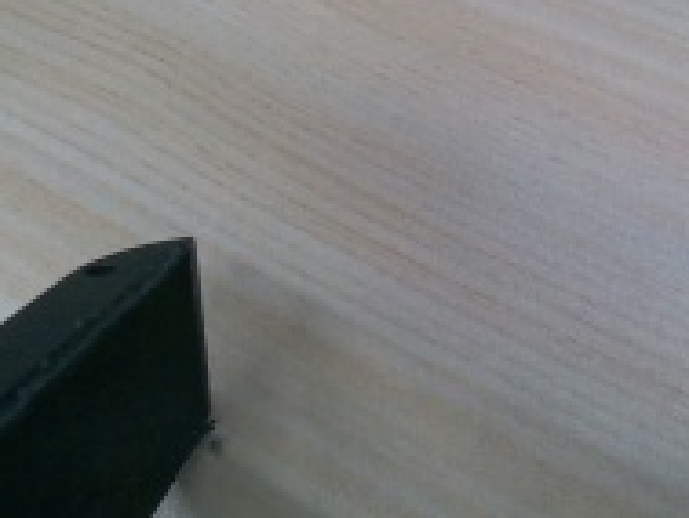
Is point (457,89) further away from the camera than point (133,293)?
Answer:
yes
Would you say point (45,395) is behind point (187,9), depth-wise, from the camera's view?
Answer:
no
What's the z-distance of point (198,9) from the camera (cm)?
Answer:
13.4
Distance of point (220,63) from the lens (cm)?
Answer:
12.9
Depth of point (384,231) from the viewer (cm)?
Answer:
11.3
